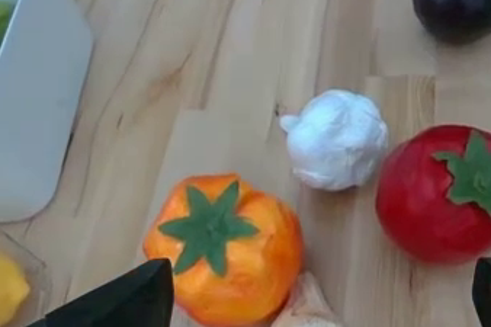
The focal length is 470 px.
Prompt: How far forward must the end effector still travel before its fingertips draw level with the orange tomato @ 222,249?
Response: 3.9 inches from the fingertips.

Prompt: Please estimate how far the red tomato @ 451,192 lies ahead of the gripper tips along its pointing axis.
Response: The red tomato @ 451,192: 3.7 inches.

Prompt: Find the left/right offset of the red tomato @ 451,192 relative to the tips of the gripper.
Response: It comes to 2.4 inches right.

Prompt: Is the orange tomato @ 222,249 leftward or rightward of the gripper?
Response: That's left.

